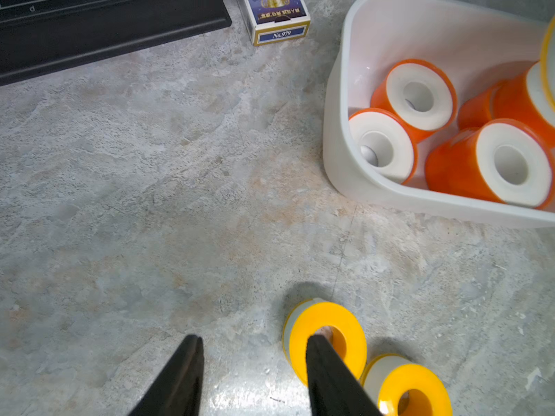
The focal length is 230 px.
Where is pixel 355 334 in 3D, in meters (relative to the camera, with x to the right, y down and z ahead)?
(0.059, 0.091, 0.184)

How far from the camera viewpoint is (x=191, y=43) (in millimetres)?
229

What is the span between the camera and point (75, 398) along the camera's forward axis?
0.15 m

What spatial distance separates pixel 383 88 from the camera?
23.3 cm

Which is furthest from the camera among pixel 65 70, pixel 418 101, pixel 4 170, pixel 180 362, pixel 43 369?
pixel 418 101

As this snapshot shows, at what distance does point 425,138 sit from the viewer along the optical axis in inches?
9.43

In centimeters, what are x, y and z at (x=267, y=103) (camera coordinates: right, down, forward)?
(-1.1, -9.6, 23.2)

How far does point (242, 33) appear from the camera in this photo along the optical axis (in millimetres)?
243

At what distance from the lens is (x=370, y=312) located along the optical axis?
0.21 meters

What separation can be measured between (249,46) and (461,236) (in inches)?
10.76

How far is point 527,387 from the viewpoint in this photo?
8.59 inches

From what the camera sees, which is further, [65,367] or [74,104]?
[74,104]

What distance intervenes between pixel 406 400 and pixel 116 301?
23.8cm

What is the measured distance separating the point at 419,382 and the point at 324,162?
174mm

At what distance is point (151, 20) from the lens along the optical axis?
203 millimetres

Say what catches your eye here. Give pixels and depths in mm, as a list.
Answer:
- tabletop (107, 215): 180 mm

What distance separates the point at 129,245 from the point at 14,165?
116mm

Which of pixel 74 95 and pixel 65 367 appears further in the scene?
pixel 74 95
